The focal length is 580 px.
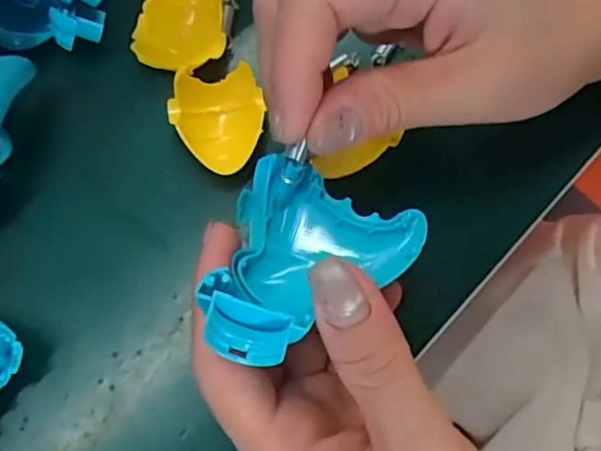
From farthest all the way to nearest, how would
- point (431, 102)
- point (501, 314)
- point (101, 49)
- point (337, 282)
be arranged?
1. point (501, 314)
2. point (101, 49)
3. point (431, 102)
4. point (337, 282)

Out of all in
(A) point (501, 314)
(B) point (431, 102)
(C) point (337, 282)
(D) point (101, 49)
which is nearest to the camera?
(C) point (337, 282)

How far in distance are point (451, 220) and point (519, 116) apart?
0.209ft

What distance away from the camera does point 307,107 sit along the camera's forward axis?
167mm

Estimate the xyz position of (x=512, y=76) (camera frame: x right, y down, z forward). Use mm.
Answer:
(65, -45, 176)

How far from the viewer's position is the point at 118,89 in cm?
25.0

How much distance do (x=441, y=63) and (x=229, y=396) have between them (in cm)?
11.4

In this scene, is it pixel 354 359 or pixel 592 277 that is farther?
pixel 592 277

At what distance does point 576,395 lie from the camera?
36.1 cm

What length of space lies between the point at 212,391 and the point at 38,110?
155 mm

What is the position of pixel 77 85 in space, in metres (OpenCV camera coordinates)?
(-0.096, -0.060, 0.250)

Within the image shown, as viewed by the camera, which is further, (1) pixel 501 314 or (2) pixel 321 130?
(1) pixel 501 314

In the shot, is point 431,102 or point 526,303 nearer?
point 431,102

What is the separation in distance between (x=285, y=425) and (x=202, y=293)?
0.04 m

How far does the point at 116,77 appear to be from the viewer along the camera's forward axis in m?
0.25

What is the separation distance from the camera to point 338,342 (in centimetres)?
15.5

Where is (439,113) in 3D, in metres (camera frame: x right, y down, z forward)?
(0.043, -0.034, 0.178)

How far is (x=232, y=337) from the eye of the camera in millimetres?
159

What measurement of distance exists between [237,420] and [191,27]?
17.0 cm

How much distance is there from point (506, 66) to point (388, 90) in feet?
0.12

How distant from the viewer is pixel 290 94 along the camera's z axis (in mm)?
165

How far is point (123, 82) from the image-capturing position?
0.25 m

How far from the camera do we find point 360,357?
15.2cm
